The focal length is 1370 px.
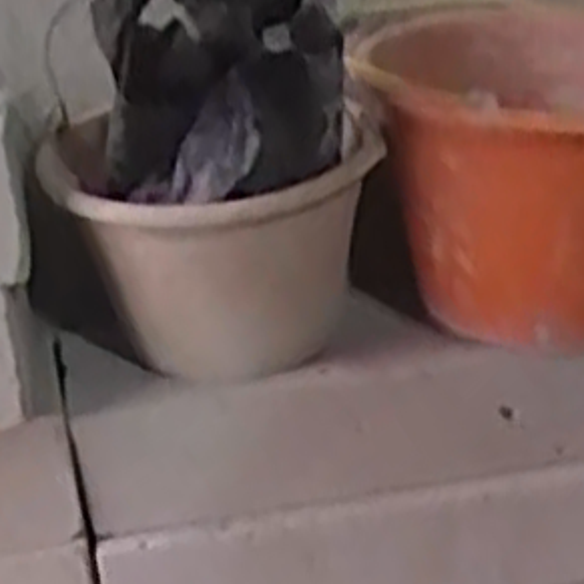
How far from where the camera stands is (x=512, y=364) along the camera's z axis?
1.03m

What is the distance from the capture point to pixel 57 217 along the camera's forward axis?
3.443ft

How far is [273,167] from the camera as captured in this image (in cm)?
90.6

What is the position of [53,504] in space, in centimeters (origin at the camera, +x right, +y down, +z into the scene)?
(-16.9, 15.1, 98.1)

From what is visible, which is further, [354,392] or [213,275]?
[354,392]

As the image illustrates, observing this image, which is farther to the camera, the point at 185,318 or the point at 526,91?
the point at 526,91

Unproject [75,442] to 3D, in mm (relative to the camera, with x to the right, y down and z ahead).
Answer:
(-150, 105, 965)

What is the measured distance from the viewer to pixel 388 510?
3.359ft

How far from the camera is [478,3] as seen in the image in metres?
1.14

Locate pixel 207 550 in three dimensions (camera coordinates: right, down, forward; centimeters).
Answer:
(-6.3, 19.2, 101.3)

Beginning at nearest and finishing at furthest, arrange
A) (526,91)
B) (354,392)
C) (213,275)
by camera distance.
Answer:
1. (213,275)
2. (354,392)
3. (526,91)

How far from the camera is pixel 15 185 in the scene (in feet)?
3.20

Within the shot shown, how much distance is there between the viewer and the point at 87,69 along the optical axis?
1069mm

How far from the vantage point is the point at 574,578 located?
107.1 centimetres

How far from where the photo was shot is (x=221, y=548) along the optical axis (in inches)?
39.90

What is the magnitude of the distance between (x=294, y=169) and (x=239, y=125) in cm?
4.5

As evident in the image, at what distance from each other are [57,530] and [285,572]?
6.73 inches

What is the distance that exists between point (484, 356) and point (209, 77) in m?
0.30

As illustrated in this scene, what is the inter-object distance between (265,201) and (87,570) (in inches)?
12.18

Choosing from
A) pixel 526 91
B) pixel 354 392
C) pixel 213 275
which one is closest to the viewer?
pixel 213 275

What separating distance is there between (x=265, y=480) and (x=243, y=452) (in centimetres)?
2.7

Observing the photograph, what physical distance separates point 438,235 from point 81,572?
35.9 centimetres
